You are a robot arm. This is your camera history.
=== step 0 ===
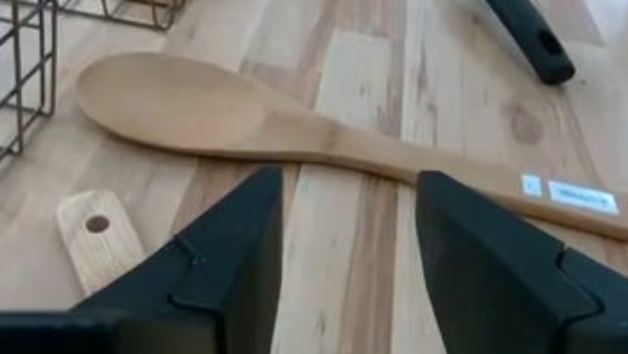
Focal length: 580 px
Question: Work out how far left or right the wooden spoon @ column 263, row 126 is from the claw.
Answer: The left/right gap between the gripper fingers and the wooden spoon @ column 263, row 126 measures 1.1 inches to the left.

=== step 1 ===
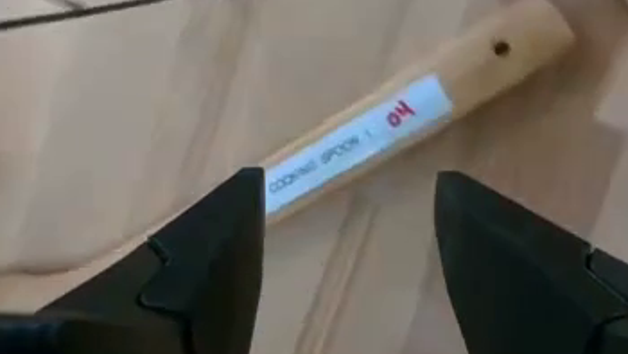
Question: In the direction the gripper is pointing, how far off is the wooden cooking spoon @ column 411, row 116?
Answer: In the pointing direction, the distance still to close between the jaws and the wooden cooking spoon @ column 411, row 116 is 3.1 inches.

